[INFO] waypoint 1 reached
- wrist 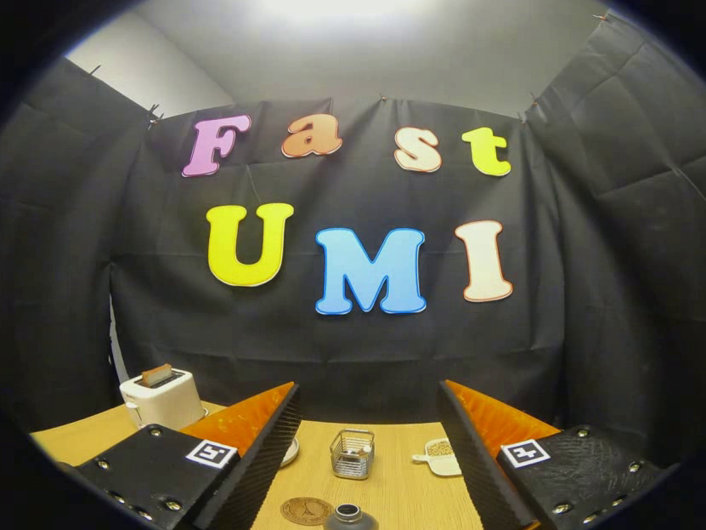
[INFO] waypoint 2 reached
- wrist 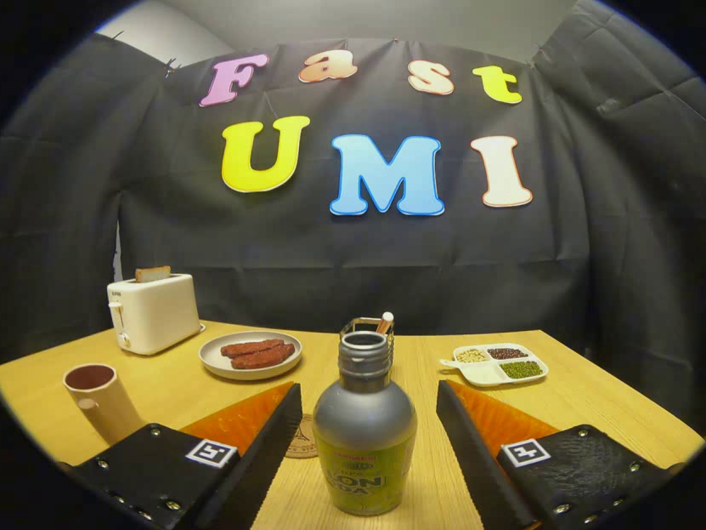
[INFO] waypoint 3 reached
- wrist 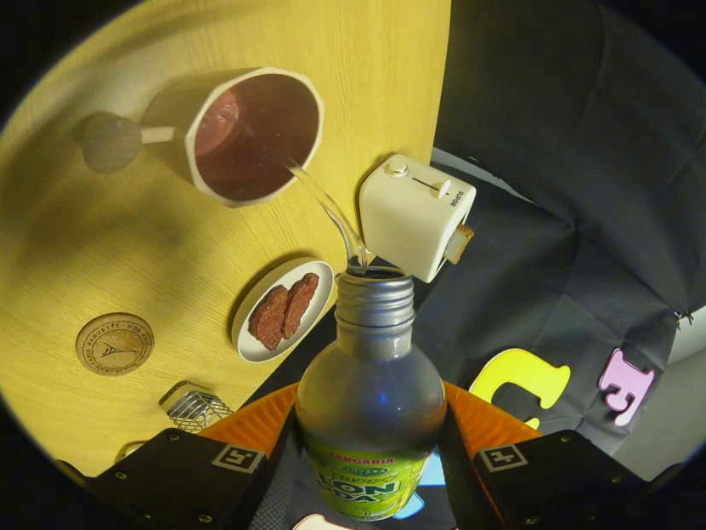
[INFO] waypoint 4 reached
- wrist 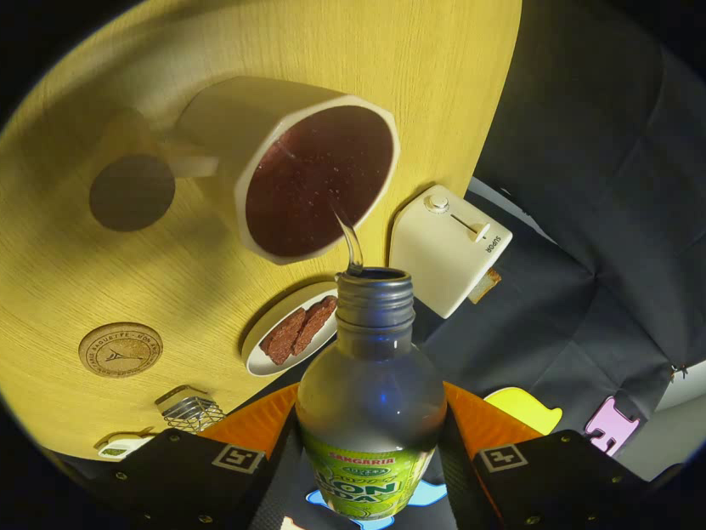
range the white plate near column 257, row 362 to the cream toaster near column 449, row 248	13.2 inches.
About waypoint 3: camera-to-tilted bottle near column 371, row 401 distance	3.4 inches.
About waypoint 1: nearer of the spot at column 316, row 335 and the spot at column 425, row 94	The spot at column 316, row 335.
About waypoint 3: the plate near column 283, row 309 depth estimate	15.4 inches.
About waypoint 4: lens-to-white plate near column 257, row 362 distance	14.9 inches.
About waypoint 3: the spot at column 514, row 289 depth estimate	26.8 inches.
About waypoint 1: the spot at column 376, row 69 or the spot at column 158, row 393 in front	The spot at column 158, row 393.
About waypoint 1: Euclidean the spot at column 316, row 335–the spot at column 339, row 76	63.5 inches.
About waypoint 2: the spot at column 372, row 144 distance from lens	28.1 inches.
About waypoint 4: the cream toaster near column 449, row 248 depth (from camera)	14.2 inches.
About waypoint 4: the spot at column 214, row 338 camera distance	11.7 inches.
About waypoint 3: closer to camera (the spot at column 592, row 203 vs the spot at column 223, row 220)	The spot at column 223, row 220.
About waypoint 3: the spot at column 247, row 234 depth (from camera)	11.4 inches.
